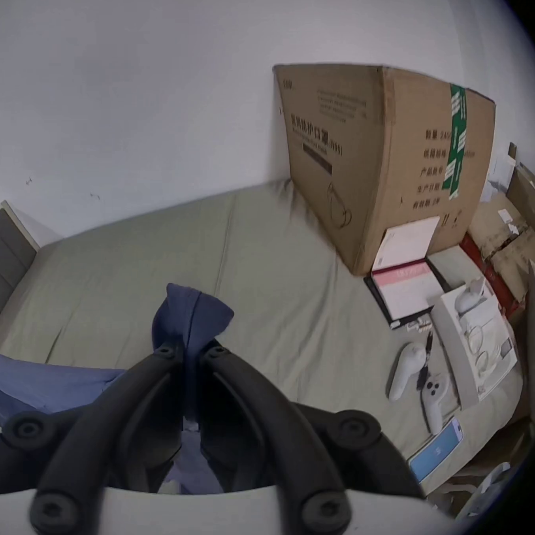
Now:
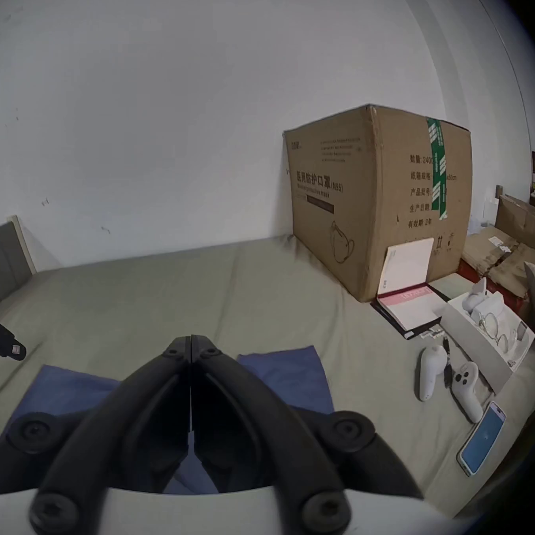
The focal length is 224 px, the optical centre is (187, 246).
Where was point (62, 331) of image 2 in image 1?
[73, 317]
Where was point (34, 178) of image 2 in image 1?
[11, 161]
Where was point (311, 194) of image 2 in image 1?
[307, 144]
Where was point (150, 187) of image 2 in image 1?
[131, 146]
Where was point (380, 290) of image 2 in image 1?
[375, 267]
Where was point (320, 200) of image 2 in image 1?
[317, 155]
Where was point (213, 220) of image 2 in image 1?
[203, 170]
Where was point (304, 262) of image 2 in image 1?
[300, 219]
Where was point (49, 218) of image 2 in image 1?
[37, 196]
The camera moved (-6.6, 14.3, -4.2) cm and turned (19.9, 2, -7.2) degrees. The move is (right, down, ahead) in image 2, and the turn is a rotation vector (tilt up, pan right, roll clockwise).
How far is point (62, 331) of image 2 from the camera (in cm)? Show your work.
Same point in image 1: (73, 317)
Lens distortion: too large to triangulate
Depth by eye ≈ 58.9 cm
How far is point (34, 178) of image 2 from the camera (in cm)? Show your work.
Same point in image 1: (11, 161)
Lens distortion: too large to triangulate
Depth by eye ≈ 101.7 cm
